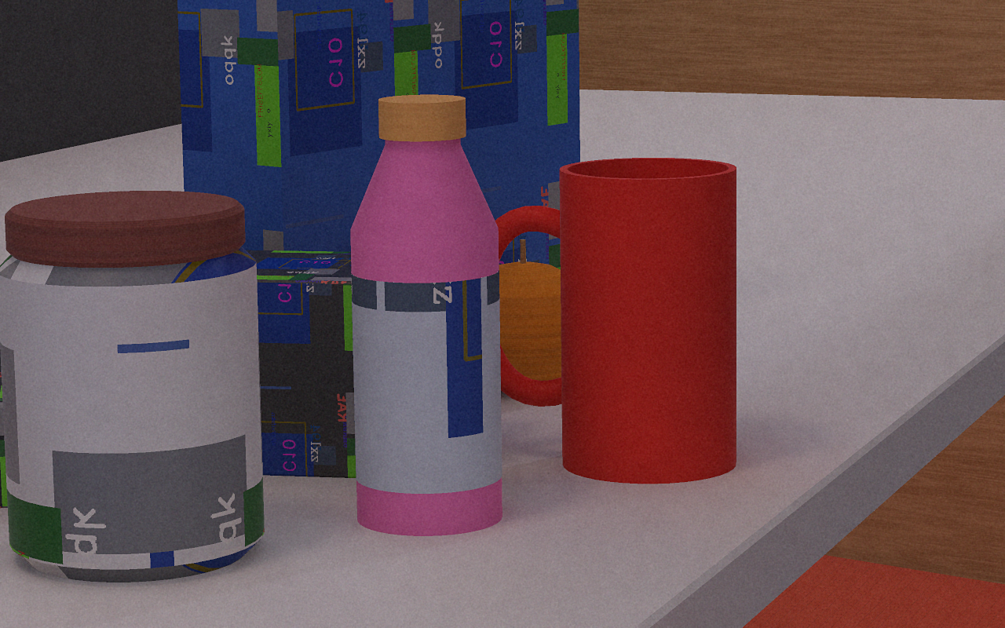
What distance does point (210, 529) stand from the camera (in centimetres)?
88.7

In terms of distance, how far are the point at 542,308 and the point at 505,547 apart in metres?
0.238

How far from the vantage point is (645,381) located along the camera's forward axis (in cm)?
100.1

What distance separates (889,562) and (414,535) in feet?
10.450

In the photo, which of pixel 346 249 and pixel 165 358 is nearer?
pixel 165 358

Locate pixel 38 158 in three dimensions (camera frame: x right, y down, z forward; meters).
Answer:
(-0.349, -0.117, 2.047)

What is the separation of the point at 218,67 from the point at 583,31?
3.152 m

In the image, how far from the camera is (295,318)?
1016mm

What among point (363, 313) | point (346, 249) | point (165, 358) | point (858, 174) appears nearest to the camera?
point (165, 358)

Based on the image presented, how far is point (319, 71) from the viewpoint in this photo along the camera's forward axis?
110.5cm

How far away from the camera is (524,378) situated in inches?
41.00

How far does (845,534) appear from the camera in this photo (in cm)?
103.8

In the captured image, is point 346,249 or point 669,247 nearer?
point 669,247

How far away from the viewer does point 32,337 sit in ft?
2.869

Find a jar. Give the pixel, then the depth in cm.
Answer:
(130, 385), 86.8 cm

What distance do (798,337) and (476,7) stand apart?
9.27 inches

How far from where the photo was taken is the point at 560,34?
1.231 metres

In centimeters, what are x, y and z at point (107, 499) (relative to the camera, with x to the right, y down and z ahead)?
(-12.7, 6.0, 87.4)
